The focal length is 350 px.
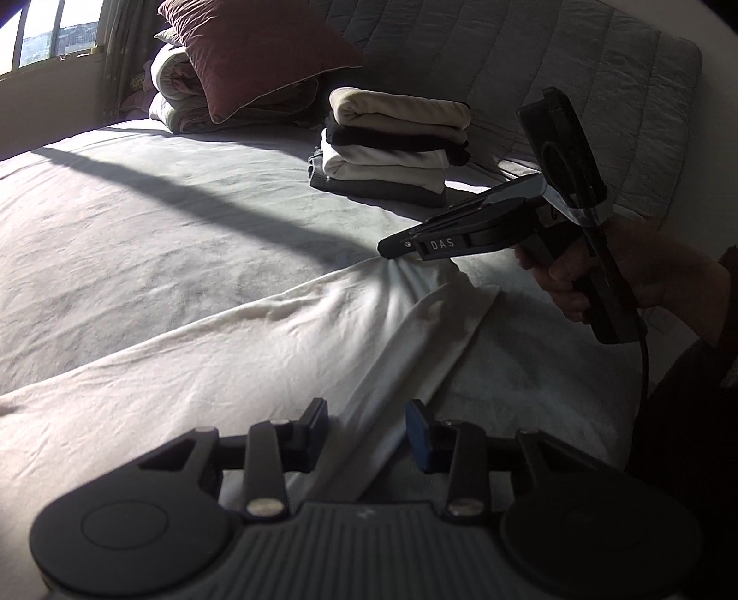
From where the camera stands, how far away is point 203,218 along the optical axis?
32.7cm

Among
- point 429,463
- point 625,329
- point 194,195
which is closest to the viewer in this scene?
point 429,463

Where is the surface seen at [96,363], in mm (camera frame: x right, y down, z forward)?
(-157, 22, 155)

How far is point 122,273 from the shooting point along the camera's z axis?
0.227 m

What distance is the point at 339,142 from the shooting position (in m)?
0.411

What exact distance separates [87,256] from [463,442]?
335mm

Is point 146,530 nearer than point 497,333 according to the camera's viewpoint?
Yes

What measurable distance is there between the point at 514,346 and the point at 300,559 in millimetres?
228

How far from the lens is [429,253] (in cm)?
22.8

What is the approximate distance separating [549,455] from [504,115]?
844 mm

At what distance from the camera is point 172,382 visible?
15.9cm

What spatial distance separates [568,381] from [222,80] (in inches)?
35.79

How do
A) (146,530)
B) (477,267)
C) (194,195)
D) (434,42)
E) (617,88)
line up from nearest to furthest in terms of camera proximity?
1. (146,530)
2. (477,267)
3. (194,195)
4. (617,88)
5. (434,42)

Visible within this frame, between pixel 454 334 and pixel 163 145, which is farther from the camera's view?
pixel 163 145

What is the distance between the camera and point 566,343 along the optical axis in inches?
10.03

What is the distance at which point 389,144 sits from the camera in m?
0.418

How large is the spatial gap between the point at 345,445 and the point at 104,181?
22.19 inches

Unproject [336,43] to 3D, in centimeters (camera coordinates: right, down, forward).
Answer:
(-7.6, -74.0, 67.8)

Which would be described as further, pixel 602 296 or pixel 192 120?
pixel 192 120

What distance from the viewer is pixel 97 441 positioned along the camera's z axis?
4.67 inches

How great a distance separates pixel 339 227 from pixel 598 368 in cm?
28.2

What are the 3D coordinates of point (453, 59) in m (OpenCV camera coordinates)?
(0.234, -0.715, 0.701)

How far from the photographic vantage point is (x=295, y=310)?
22.5cm
